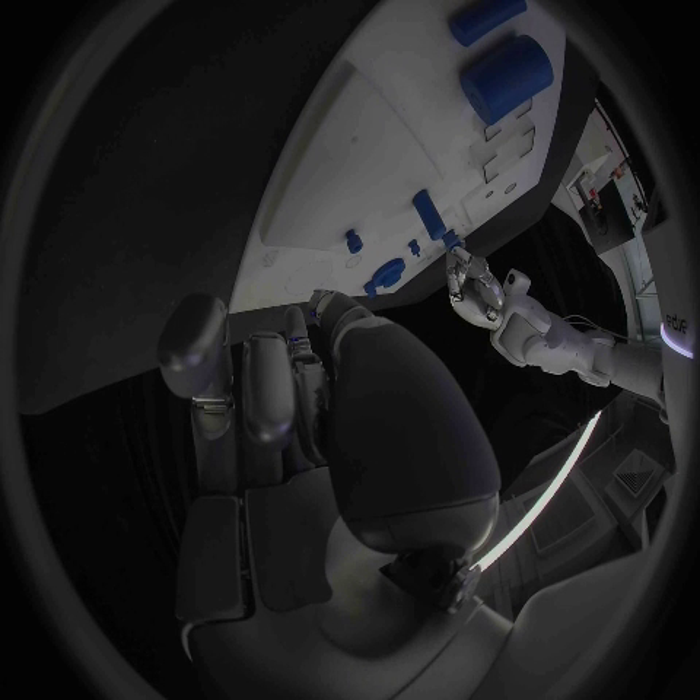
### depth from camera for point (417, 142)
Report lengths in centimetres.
Estimated at 10.0 centimetres.

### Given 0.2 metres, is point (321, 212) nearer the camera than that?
Yep

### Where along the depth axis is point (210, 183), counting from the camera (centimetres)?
Approximately 8.3 centimetres.

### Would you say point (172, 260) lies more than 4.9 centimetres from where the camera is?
Yep

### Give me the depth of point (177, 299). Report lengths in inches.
I'd say 5.5 inches.

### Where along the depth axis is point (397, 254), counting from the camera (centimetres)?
Roughly 28.8 centimetres from the viewpoint.

